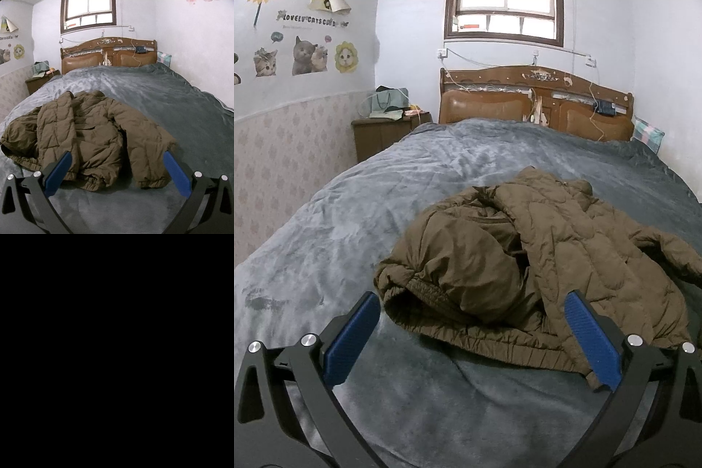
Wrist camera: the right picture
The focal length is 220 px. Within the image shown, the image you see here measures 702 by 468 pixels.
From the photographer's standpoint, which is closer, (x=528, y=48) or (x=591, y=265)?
(x=591, y=265)

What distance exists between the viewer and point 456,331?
26.7 cm

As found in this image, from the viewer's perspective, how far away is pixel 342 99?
140.9 centimetres

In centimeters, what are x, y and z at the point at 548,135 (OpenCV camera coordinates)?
(50.2, -61.6, 127.0)

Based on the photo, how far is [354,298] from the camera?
0.32 m

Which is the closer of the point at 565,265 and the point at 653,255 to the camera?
the point at 565,265

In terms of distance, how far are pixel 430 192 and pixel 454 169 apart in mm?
206

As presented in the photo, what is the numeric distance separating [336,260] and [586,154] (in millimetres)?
1285

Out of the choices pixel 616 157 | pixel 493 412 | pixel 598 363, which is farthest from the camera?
pixel 616 157

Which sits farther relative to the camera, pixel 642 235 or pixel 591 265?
pixel 642 235

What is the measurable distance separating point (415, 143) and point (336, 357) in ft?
3.68

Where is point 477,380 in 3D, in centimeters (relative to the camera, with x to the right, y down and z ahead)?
(1.2, 18.2, 24.0)

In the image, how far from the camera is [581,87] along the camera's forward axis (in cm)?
143.7

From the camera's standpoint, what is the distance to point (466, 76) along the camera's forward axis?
1.58 metres

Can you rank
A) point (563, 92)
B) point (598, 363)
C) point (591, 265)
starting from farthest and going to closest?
1. point (563, 92)
2. point (591, 265)
3. point (598, 363)

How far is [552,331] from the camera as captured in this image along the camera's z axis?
279 millimetres

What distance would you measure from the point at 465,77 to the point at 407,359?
197.5 centimetres

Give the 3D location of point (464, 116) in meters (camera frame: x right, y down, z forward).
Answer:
(-0.028, -0.919, 1.630)

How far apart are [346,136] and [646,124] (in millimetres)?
2427

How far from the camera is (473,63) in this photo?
152.5 cm

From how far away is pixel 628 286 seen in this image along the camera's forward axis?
9.52 inches

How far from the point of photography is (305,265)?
36.5 cm

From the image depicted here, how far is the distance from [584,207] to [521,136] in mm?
919
